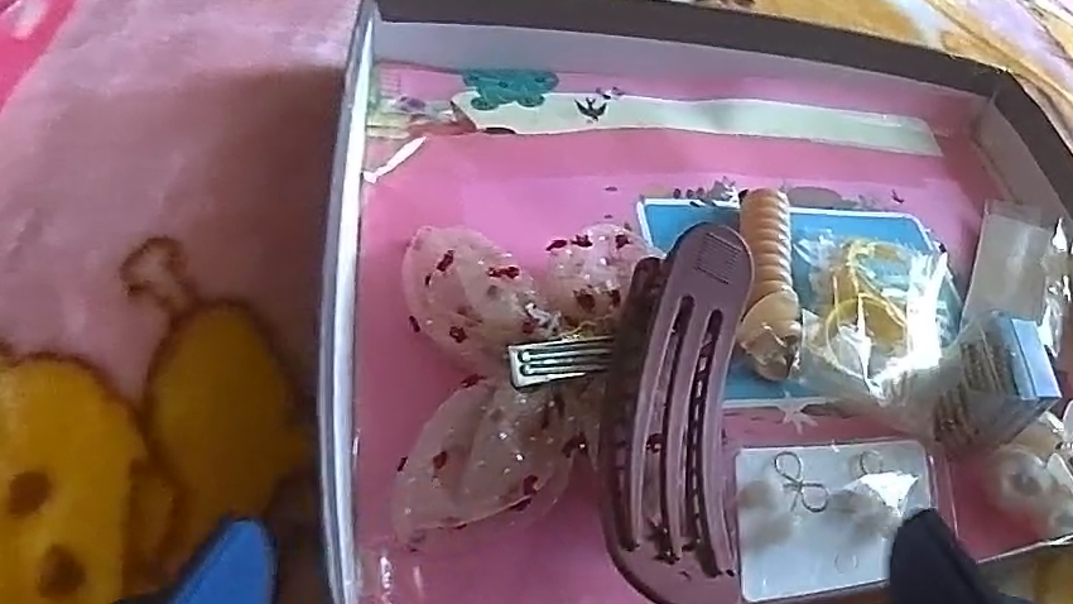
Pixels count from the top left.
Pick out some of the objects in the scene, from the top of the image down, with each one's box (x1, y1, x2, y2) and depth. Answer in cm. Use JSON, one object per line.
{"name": "beige spiral hair tie", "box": [737, 190, 802, 383], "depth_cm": 22.0}
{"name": "clear plastic bag", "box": [962, 202, 1072, 354], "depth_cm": 27.0}
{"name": "clear plastic bag", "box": [795, 238, 957, 407], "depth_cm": 23.4}
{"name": "small blue box", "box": [932, 313, 1060, 454], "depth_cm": 20.6}

